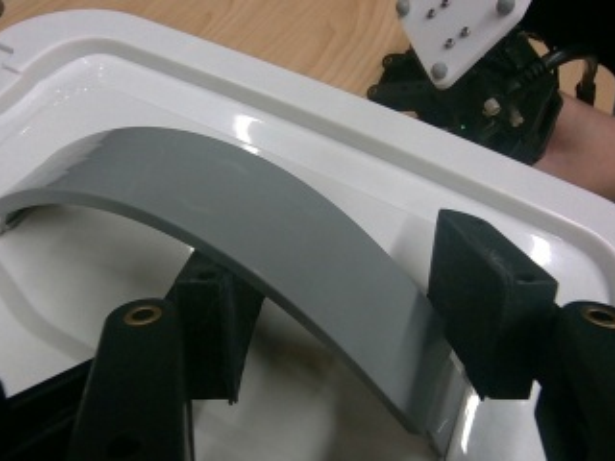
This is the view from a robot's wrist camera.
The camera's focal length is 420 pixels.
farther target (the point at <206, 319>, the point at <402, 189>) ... The point at <402, 189>.
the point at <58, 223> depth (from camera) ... 12.4cm.
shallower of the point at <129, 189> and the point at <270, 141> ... The point at <129, 189>.
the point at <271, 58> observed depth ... 35.1cm.
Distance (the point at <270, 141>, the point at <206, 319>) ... 9.1cm.
